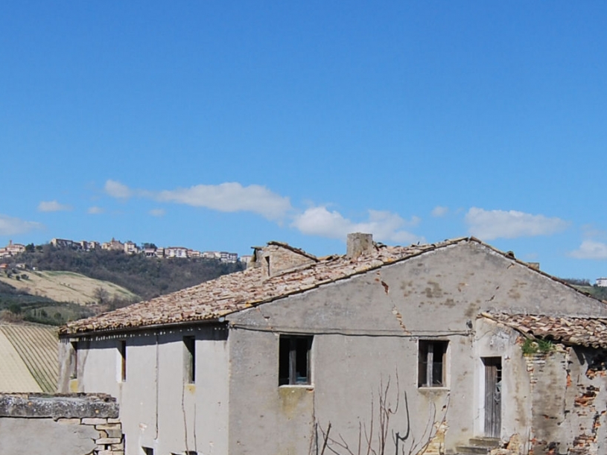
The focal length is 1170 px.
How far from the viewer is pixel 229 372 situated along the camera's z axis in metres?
20.9

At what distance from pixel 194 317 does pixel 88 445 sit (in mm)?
6073

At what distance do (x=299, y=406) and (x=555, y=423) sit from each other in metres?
4.67

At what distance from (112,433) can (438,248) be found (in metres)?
8.79

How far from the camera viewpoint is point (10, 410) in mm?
16013

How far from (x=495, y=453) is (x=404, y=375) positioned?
2.43 metres

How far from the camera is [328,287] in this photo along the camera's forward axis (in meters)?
21.9

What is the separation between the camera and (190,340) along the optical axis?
2269 centimetres

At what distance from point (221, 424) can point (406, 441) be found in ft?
12.2

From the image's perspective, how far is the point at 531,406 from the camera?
67.1ft

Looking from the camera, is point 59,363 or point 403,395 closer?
point 403,395

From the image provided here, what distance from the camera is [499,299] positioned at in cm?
2315

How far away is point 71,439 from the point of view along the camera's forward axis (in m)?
16.0

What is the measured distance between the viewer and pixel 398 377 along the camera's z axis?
2234cm

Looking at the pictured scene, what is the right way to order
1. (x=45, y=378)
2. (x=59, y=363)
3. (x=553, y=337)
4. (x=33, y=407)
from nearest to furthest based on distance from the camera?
(x=33, y=407), (x=553, y=337), (x=59, y=363), (x=45, y=378)

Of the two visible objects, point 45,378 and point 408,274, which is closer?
point 408,274

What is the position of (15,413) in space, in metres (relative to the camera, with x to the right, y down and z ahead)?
(-3.81, 2.49, 16.02)

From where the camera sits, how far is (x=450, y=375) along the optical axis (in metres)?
22.7

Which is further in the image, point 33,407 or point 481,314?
point 481,314

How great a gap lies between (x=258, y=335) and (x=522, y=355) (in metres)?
4.79

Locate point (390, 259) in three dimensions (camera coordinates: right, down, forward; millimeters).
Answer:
(1720, 627, 22578)

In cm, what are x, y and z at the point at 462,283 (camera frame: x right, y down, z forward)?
(317, 111, 2293)

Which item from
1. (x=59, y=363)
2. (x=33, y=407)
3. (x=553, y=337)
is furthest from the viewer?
(x=59, y=363)
